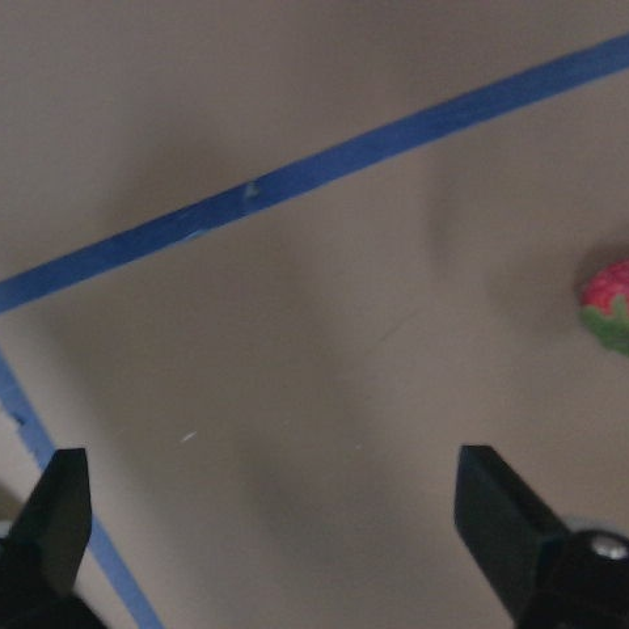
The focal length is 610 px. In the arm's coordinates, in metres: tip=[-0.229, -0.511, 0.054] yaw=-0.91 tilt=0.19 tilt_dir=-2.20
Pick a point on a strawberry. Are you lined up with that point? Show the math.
Strawberry: at (612, 304)
Going straight down, the gripper lands at: (255, 363)
Error right in the picture ~ 0.107 m
Error up in the picture ~ 0.026 m
Picture right, in the arm's axes = (cos(yaw), sin(yaw)) = (cos(-0.91), sin(-0.91)) = (0.614, -0.790)
Picture up, in the arm's axes = (-sin(yaw), cos(yaw)) = (0.790, 0.614)
Move = error right * picture right + error up * picture up = 0.107 * (0.614, -0.790) + 0.026 * (0.790, 0.614) = (0.086, -0.069) m
Target = tip + move = (-0.229, -0.511) + (0.086, -0.069) = (-0.143, -0.580) m
Distance to move = sqrt(0.086**2 + (-0.069)**2) = 0.110 m
Lined up (within 0.02 m)? 0.110 >= 0.02, so no
